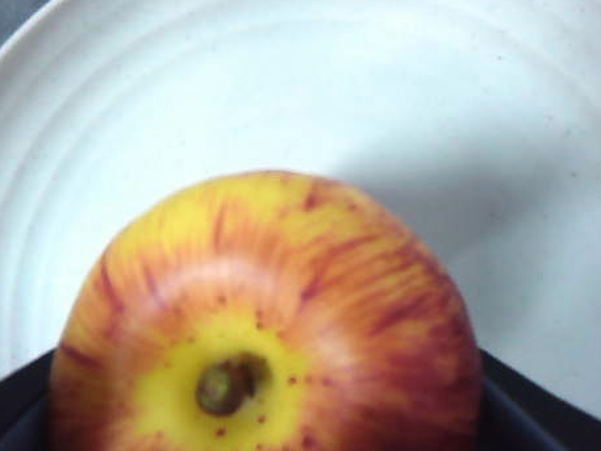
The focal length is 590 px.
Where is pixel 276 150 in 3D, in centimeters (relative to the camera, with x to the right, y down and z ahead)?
(-0.6, -2.0, 15.9)

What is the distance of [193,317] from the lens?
8.6 centimetres

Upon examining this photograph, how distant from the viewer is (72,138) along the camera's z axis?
15.5 centimetres

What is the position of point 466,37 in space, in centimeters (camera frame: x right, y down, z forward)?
(4.2, -4.8, 15.3)

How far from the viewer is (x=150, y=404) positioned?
0.277ft

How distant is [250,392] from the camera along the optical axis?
0.084m

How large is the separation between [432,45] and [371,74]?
17 millimetres

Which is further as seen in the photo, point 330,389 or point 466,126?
point 466,126

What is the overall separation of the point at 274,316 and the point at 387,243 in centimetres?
2.0

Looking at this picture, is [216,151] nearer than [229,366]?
No

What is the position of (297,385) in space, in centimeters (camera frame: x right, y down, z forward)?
(0.0, 2.2, 8.2)

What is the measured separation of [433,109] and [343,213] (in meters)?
0.074

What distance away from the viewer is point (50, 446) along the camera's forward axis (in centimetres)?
9.2

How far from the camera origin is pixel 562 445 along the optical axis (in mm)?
85

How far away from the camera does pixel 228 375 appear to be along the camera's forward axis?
0.273 ft

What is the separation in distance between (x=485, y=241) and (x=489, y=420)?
6.3cm

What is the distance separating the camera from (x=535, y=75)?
0.494ft

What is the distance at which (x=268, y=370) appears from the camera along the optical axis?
0.276ft

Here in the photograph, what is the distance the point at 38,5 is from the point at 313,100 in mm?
85

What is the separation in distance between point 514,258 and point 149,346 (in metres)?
0.104

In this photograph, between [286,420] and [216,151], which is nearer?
[286,420]
